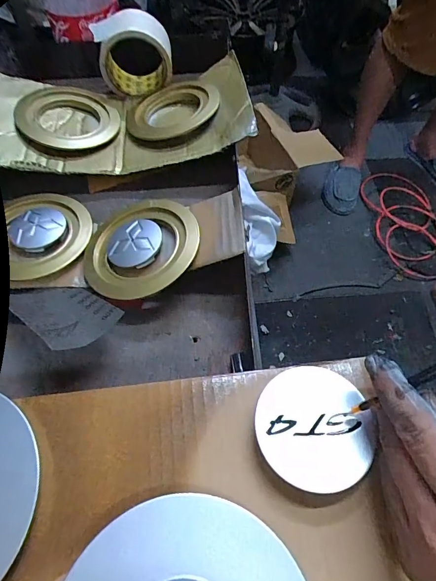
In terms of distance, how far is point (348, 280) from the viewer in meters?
1.120

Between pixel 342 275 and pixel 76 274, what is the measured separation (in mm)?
925

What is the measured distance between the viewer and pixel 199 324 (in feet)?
1.151

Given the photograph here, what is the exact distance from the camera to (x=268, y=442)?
22.6 cm

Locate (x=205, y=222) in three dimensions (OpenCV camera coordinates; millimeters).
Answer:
(-12, -67, 358)

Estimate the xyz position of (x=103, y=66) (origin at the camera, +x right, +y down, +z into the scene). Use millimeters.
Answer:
(-145, -285, 459)

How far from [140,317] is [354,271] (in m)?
0.931

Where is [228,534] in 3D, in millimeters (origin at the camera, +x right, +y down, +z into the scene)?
(6, 141, 209)

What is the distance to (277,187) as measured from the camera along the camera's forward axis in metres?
1.106

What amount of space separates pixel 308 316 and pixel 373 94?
0.721 meters

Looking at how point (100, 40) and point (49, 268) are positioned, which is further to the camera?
point (100, 40)

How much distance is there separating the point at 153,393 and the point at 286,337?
0.831 metres

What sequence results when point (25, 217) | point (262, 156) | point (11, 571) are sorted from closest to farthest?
point (11, 571), point (25, 217), point (262, 156)

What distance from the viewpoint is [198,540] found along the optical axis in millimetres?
207

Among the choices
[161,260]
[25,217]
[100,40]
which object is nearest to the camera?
[161,260]

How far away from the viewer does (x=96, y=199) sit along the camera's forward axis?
1.394 ft

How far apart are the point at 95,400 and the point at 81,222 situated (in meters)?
0.215

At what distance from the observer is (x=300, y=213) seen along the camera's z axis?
1.186 meters

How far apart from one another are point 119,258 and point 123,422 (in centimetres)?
16.4

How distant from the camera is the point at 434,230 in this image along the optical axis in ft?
4.018

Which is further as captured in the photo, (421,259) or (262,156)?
(421,259)

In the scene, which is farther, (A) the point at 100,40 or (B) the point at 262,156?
(B) the point at 262,156

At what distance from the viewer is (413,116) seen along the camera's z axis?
5.085 feet
